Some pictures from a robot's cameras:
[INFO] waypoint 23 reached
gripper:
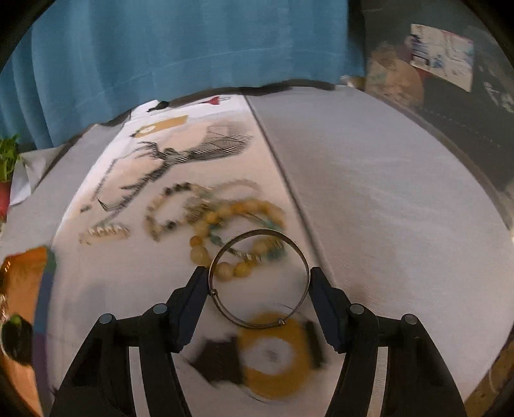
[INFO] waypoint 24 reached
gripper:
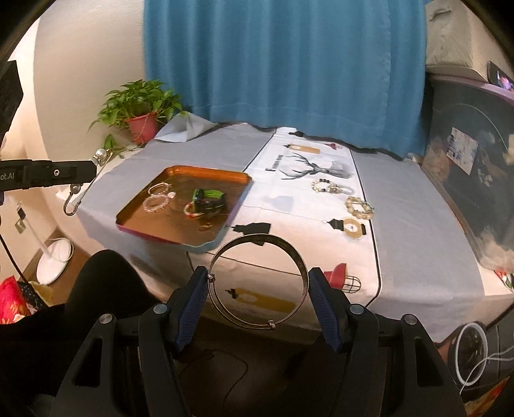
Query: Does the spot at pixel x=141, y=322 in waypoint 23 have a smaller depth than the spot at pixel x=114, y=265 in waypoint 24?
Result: Yes.
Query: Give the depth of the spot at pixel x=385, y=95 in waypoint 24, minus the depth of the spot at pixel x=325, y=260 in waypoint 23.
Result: 37.5 cm.
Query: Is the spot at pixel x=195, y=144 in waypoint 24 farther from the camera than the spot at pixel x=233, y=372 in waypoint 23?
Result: Yes.
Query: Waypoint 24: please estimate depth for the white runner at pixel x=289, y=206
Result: 41.0 cm.
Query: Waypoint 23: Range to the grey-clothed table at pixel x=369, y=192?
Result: 17.5 cm.
